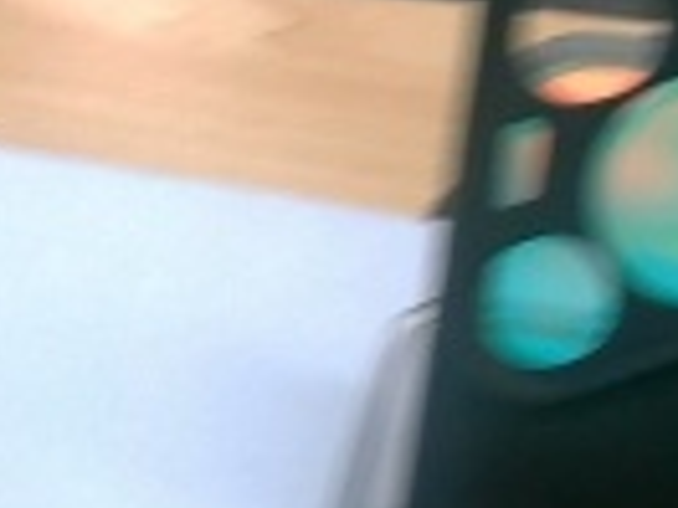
the spot at column 269, row 100 z-depth: 35 centimetres
the spot at column 156, row 84 depth: 36 centimetres
camera-to-spot at column 269, row 490 distance: 24 centimetres
